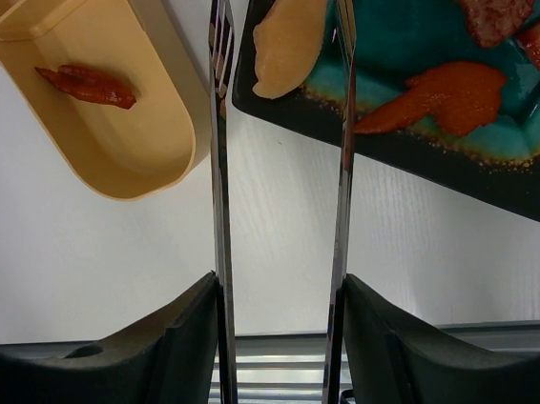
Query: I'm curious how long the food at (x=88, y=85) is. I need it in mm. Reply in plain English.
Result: The estimated length of the food at (x=88, y=85) is 66 millimeters.
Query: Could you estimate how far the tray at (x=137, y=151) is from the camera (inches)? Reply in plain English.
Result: Relative to the camera, the tray at (x=137, y=151) sits at a depth of 11.0 inches.
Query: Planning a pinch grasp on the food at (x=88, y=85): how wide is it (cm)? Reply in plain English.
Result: To grasp the food at (x=88, y=85), the gripper must open about 2.2 centimeters.
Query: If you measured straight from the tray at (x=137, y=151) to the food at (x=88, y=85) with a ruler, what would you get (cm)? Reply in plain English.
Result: Straight-line distance, the tray at (x=137, y=151) to the food at (x=88, y=85): 5.5 centimeters.
